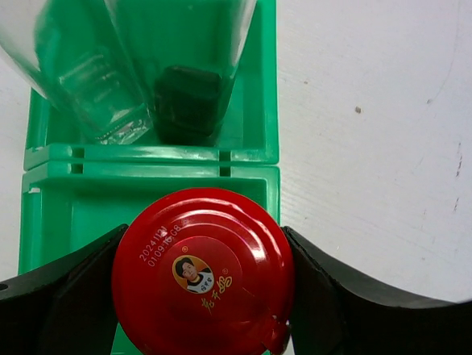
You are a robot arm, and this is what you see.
fingertips to the red-lidded dark jar at pixel <204, 278> under 0.066 m? (yes/no)
yes
